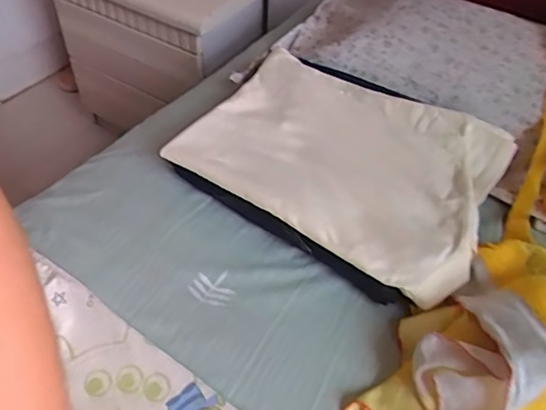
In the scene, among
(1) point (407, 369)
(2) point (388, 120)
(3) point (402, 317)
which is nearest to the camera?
(1) point (407, 369)

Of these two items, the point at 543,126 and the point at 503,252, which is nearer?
the point at 503,252

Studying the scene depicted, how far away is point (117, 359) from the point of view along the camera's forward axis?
0.477 m

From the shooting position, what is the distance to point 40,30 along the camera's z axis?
144.5 cm

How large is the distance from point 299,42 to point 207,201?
320 mm

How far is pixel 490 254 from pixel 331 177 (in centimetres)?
18.1

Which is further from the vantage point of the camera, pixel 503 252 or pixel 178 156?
pixel 178 156

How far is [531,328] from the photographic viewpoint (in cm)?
42.2

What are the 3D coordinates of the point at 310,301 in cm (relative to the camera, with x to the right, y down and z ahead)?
(3.7, 9.7, 53.3)

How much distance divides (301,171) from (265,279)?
0.129 m

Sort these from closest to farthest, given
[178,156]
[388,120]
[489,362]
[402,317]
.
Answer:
[489,362] → [402,317] → [178,156] → [388,120]

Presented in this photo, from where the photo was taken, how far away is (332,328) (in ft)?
1.687

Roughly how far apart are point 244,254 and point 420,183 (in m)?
0.206

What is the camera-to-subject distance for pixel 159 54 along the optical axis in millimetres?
1064

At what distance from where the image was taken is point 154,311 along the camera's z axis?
51.4 centimetres

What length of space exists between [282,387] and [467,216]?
0.255 m

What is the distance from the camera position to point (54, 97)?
4.903 ft

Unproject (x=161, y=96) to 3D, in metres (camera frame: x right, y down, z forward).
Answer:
(-0.242, -0.236, 1.148)

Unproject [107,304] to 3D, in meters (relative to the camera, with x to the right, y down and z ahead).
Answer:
(-0.162, 0.097, 0.518)

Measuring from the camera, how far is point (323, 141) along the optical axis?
2.062 feet

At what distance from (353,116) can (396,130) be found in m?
0.054

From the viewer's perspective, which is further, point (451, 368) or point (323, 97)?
point (323, 97)

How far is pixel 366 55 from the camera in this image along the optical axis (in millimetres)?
690
